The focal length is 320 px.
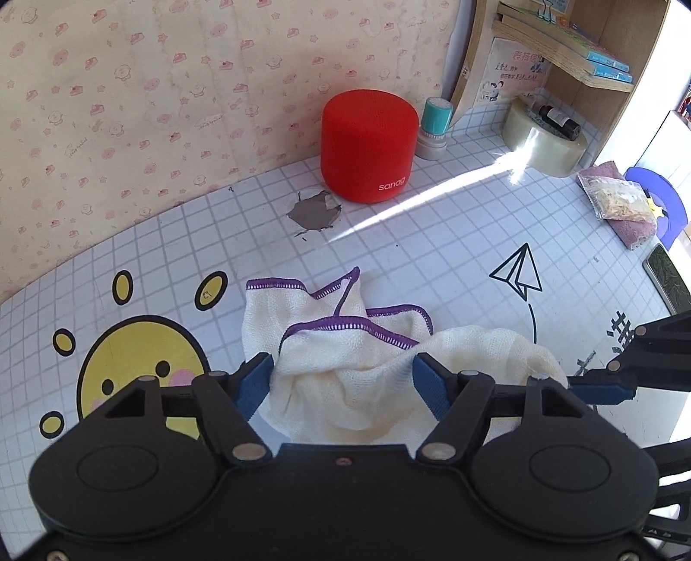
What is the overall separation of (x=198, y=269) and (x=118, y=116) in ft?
0.440

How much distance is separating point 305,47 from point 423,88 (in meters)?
0.144

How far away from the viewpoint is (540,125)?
0.285 m

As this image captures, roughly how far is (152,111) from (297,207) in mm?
143

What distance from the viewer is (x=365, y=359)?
0.146 meters

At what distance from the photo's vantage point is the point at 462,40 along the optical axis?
239mm

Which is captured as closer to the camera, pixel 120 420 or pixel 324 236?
pixel 120 420

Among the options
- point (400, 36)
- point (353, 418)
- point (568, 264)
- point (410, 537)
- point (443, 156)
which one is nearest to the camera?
point (410, 537)

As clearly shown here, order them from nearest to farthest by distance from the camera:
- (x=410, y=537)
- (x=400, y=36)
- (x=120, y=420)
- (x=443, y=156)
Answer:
(x=410, y=537)
(x=120, y=420)
(x=400, y=36)
(x=443, y=156)

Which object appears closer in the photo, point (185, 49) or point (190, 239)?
point (185, 49)

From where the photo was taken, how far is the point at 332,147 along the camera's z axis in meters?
0.227

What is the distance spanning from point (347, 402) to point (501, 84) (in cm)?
36.5

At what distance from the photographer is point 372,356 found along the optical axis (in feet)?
0.484

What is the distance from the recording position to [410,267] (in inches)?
9.33

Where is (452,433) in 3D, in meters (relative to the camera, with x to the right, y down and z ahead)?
(0.025, 0.035, 0.065)

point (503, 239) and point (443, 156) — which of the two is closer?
point (503, 239)

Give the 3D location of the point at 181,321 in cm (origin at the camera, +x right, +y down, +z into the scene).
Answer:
(-11.3, 2.7, 20.5)

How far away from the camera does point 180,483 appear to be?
1.80 inches

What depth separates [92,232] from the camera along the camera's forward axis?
22.3 centimetres

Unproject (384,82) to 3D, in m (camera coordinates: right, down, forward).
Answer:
(0.038, -0.183, 0.251)

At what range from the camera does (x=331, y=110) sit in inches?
8.39

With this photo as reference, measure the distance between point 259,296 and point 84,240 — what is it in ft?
0.660

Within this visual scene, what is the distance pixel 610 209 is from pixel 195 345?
40.4 cm
